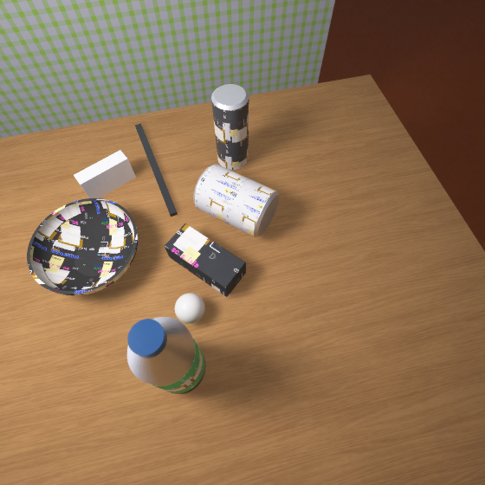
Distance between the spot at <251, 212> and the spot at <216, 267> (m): 0.089 m
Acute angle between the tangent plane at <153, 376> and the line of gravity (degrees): 28 degrees
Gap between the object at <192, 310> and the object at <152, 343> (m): 0.020 m
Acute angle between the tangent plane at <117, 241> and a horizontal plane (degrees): 31 degrees
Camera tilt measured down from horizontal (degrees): 62 degrees
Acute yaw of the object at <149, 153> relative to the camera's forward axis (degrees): 22 degrees
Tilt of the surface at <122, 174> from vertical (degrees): 0 degrees
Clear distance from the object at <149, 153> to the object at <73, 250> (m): 0.061 m
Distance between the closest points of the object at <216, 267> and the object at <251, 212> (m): 0.035 m
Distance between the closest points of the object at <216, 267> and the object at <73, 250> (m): 0.036 m
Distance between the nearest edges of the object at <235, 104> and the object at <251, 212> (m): 0.031 m
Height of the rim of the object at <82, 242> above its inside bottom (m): 0.046 m
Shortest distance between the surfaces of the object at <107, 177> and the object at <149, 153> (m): 0.030 m
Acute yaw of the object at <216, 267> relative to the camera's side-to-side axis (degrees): 36 degrees
